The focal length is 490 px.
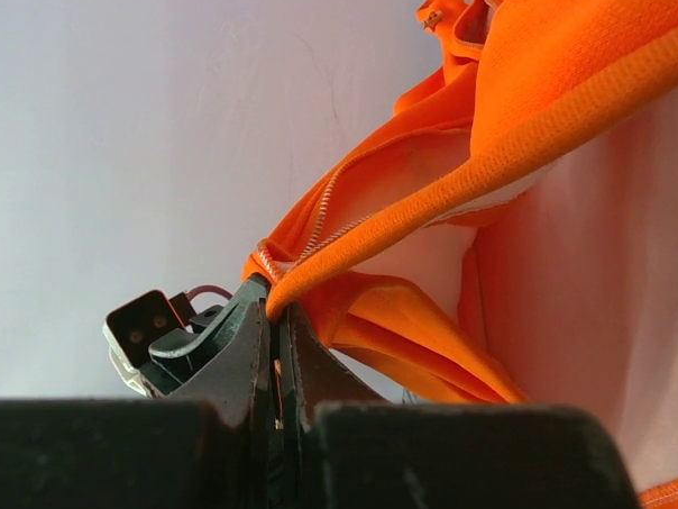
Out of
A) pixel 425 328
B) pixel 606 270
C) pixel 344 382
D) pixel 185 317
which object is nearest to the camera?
pixel 344 382

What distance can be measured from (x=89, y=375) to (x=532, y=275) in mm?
771

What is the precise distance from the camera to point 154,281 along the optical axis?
0.773 metres

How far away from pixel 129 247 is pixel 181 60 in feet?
1.009

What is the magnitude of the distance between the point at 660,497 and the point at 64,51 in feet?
2.800

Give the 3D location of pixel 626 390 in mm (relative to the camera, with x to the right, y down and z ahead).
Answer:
(124, 59, 226)

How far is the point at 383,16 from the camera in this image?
0.714m

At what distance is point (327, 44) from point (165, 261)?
1.378ft

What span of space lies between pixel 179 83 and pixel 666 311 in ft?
2.282

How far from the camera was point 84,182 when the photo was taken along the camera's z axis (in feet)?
2.440

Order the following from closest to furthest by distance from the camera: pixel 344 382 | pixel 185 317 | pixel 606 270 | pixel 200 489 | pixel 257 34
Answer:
pixel 200 489 → pixel 344 382 → pixel 606 270 → pixel 185 317 → pixel 257 34

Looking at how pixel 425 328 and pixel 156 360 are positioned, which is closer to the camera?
pixel 425 328

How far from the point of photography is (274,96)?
729 mm

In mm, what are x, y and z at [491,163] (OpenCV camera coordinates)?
(38, -23, 129)

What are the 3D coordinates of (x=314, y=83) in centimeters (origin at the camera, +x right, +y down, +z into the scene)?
(-3.8, -25.5, 72.7)

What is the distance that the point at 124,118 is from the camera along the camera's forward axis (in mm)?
728

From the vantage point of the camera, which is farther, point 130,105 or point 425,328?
point 130,105

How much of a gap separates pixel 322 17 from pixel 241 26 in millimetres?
121

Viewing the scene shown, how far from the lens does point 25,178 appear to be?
74.0 cm

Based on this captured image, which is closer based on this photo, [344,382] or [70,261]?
[344,382]

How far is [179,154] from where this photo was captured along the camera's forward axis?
2.428 feet

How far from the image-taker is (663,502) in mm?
204

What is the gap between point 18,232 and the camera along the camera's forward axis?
75.5 centimetres
